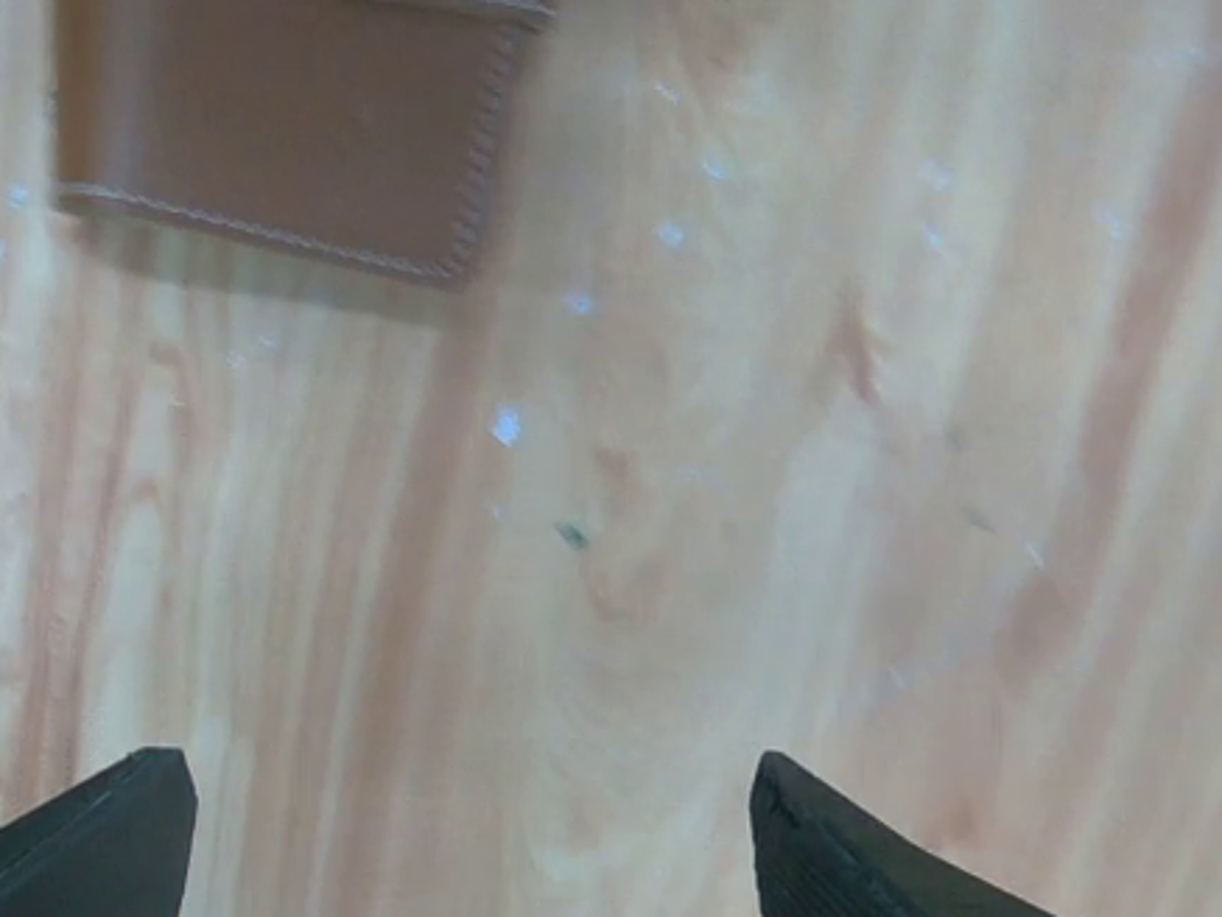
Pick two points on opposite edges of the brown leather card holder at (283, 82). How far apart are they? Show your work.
Physical size ~ 6.8 cm
Opposite edges: (60, 118), (507, 118)
Apparent size = 507 - 60 = 447 px
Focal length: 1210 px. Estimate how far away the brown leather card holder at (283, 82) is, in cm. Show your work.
Distance from the camera = focal length * physical size / apparent size = 1210 * 6.8 / 447 = 18.4 cm
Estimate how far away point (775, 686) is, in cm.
25.3
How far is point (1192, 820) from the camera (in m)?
0.28
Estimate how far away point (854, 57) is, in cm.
22.3
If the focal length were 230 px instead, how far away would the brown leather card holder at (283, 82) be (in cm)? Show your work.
Distance from the camera = focal length * physical size / apparent size = 230 * 6.8 / 447 = 3.5 cm
